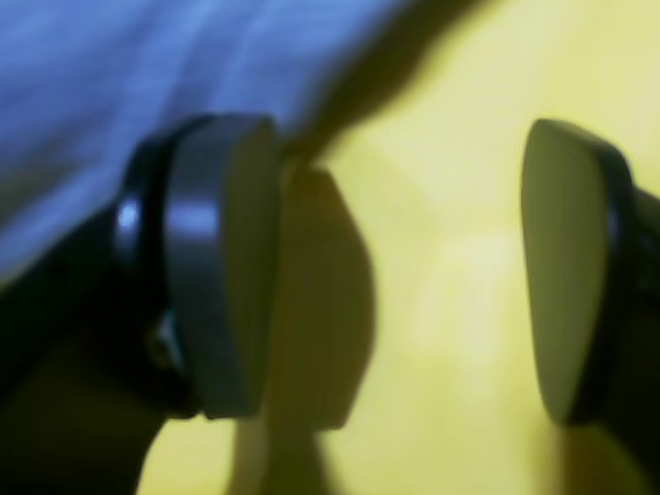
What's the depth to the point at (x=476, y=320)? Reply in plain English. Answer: The point at (x=476, y=320) appears at a camera distance of 0.121 metres.
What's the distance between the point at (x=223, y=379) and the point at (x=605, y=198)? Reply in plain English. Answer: The vector from the point at (x=223, y=379) to the point at (x=605, y=198) has a length of 0.051 metres.
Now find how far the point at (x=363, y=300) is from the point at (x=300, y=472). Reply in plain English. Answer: The direct distance between the point at (x=300, y=472) and the point at (x=363, y=300) works out to 0.031 metres.
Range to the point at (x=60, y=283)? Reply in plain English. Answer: Seen from the camera, the point at (x=60, y=283) lies at a depth of 0.082 metres.
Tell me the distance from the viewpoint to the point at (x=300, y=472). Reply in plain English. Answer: The point at (x=300, y=472) lies at roughly 0.126 metres from the camera.
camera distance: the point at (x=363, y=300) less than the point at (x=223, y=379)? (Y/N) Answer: N
